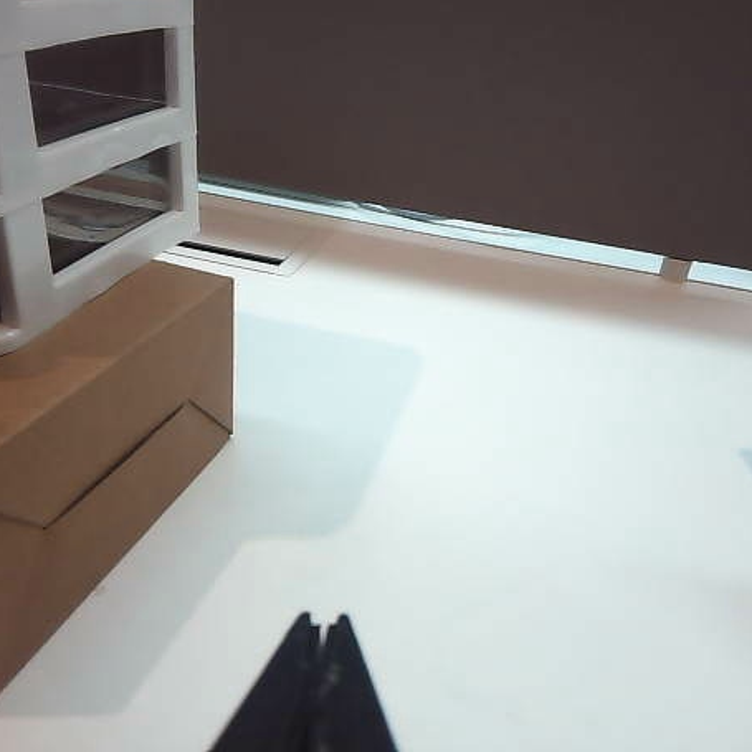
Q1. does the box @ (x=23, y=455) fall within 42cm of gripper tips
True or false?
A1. true

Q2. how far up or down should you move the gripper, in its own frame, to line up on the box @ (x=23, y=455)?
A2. 6.8cm down

